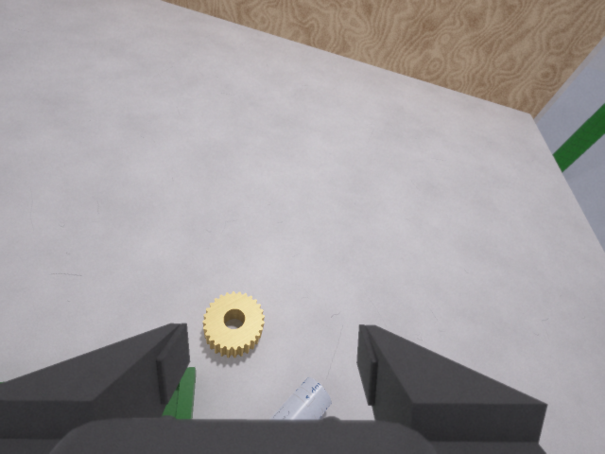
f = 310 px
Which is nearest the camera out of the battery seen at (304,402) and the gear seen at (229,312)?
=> The battery
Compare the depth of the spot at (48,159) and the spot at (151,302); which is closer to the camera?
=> The spot at (151,302)
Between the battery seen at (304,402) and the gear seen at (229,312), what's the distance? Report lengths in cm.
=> Approx. 7.5 centimetres
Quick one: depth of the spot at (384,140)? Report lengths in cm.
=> Approx. 41.8 centimetres
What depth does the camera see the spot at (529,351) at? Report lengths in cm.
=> Approx. 25.3 centimetres
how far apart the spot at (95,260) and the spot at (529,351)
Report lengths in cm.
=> Approx. 35.5 centimetres
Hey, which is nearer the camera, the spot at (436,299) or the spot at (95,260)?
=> The spot at (95,260)
